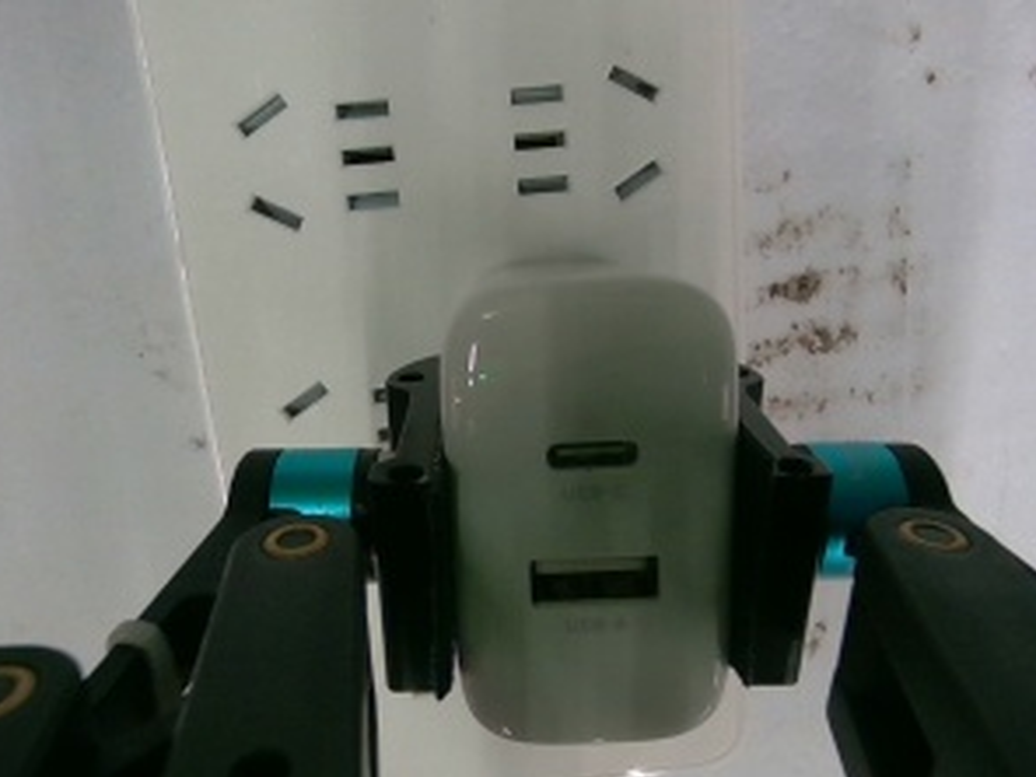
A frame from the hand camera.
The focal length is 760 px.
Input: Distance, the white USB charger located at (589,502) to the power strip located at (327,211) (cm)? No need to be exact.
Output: I get 6 cm.
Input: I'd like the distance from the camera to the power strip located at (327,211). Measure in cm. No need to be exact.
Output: I'd say 11 cm.
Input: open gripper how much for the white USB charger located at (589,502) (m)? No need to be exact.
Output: Probably around 0.03 m.
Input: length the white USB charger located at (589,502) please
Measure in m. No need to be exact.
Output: Somewhere around 0.05 m.
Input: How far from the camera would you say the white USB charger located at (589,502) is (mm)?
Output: That's 86 mm.
